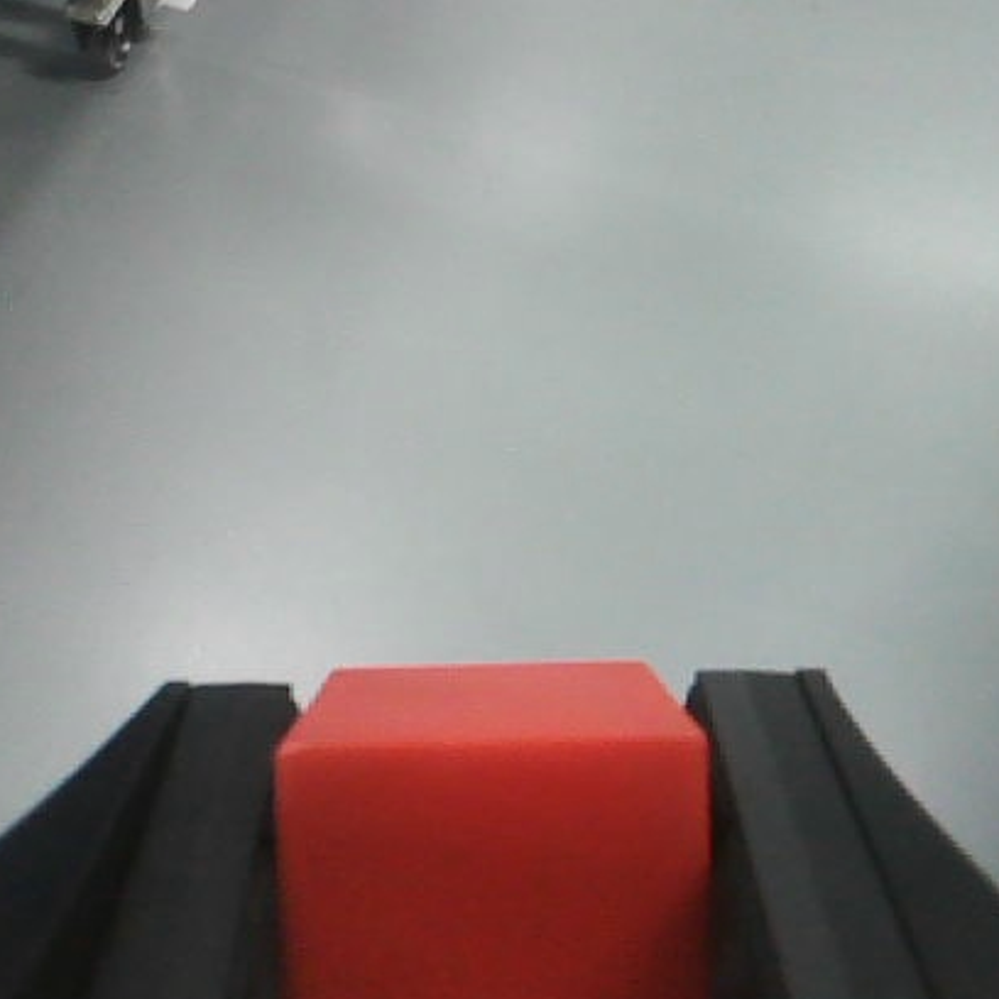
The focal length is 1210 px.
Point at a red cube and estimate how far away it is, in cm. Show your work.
Pixel: (498, 831)
Endpoints: (283, 882), (709, 878)
Size in the image = sqrt((709 - 283)**2 + (882 - 878)**2) = 426 px
Physical size ~ 3.7 cm
Distance = focal length * physical size / size in the image = 1210 * 3.7 / 426 = 10.5 cm
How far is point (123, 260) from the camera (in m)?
1.398
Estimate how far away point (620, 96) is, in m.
1.604
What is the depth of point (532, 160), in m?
1.531
